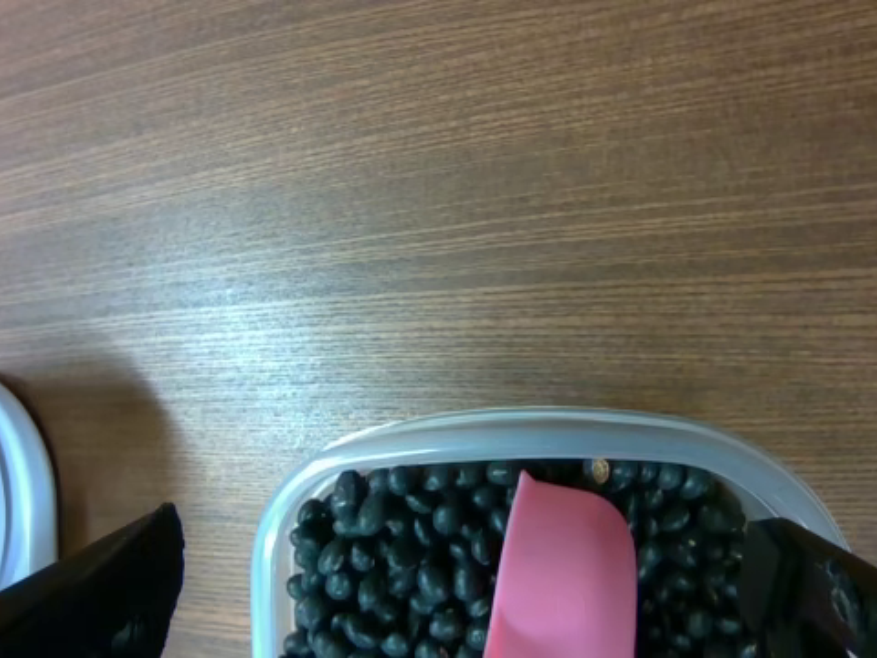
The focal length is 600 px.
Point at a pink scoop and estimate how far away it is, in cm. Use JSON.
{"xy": [563, 600], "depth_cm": 14.1}
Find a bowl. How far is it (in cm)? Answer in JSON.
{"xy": [536, 432], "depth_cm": 15.6}
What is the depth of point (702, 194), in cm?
21.5
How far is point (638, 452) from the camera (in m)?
0.148
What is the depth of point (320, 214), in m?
0.267
